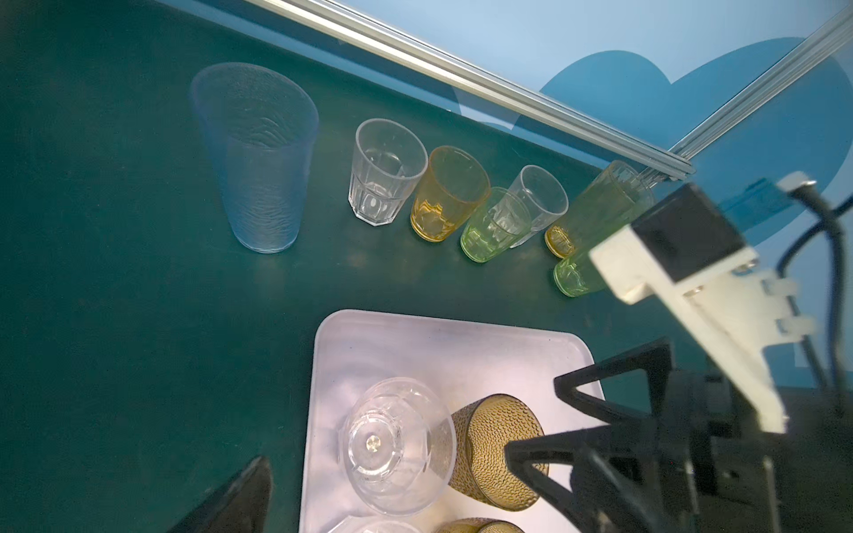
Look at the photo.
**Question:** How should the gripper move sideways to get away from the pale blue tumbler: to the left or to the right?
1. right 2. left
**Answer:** 1. right

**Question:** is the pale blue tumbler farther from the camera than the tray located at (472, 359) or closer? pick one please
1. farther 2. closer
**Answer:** 2. closer

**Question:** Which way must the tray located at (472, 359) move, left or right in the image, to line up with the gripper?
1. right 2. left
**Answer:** 2. left

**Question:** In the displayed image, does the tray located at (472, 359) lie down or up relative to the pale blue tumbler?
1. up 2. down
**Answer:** 2. down

